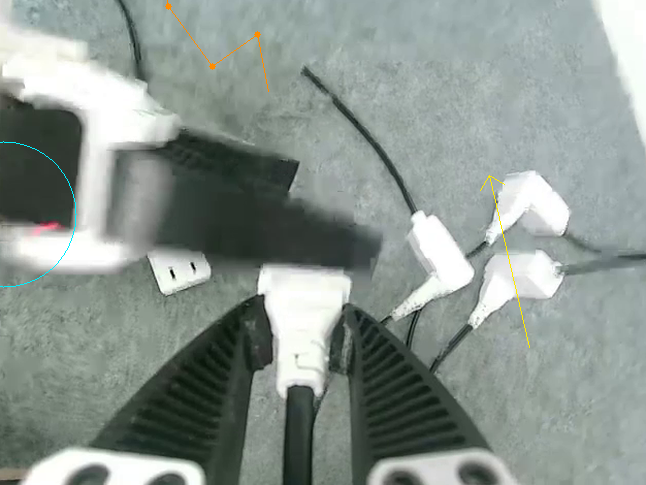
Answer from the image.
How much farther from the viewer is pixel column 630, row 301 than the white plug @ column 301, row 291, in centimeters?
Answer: Taking the white plug @ column 301, row 291 as the reference, pixel column 630, row 301 is farther away by 27.0 centimeters.
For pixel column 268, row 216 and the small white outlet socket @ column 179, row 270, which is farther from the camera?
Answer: Of pixel column 268, row 216 and the small white outlet socket @ column 179, row 270, the more distant from the viewpoint is the small white outlet socket @ column 179, row 270.
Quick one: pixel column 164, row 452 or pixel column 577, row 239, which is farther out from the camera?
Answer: When pixel column 577, row 239 and pixel column 164, row 452 are compared by camera distance, the farther is pixel column 577, row 239.
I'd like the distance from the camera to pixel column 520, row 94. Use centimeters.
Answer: The image puts pixel column 520, row 94 at a depth of 37.4 centimeters.
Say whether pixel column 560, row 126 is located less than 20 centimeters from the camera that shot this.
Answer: No
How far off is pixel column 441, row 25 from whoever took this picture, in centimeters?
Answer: The camera's distance to pixel column 441, row 25 comes out to 35.5 centimeters.
